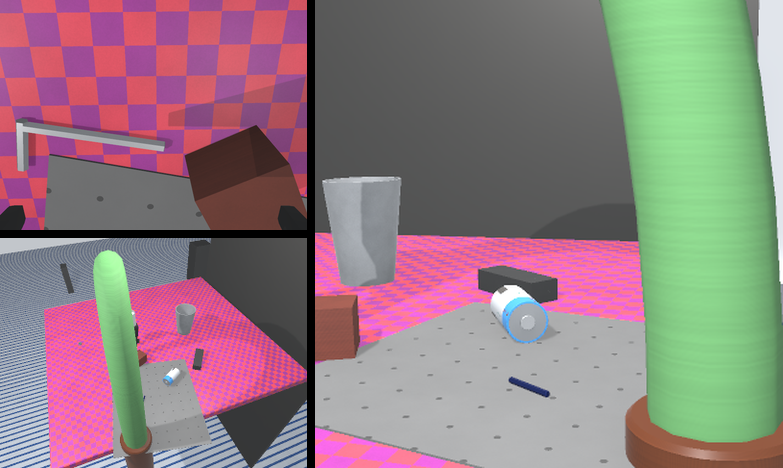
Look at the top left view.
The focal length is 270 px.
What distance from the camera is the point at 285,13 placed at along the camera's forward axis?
0.126 metres

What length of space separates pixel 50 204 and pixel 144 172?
6.3 centimetres

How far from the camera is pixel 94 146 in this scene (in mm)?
153

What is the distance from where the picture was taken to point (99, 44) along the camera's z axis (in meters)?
0.130

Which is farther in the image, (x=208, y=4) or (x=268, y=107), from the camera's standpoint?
(x=268, y=107)

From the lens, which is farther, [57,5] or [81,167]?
[81,167]

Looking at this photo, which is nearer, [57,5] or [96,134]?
[57,5]

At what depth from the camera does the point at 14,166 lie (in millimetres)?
157

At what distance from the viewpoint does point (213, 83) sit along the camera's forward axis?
13.9 cm

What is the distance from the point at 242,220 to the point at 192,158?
4.0 cm

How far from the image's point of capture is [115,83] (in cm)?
13.8

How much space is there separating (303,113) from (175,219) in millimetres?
99

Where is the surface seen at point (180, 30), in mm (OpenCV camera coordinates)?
(13, -40, 128)

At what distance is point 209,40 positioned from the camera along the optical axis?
0.130 m

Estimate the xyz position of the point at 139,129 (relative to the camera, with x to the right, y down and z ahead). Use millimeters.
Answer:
(-8, 8, 149)

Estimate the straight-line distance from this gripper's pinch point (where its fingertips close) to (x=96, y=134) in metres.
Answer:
0.065

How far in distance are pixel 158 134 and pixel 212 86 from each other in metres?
0.039

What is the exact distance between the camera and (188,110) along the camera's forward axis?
145 millimetres

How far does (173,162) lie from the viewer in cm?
15.7

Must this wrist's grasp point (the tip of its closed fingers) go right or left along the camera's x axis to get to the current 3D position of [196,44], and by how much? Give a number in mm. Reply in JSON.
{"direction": "right", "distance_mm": 21}

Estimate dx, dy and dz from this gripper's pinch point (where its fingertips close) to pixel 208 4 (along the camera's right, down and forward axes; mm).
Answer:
(26, -84, 32)

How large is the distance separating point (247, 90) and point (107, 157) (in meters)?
0.086

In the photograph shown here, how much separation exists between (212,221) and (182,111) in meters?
0.056

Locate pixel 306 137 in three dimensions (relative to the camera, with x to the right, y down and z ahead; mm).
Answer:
(86, 13, 152)
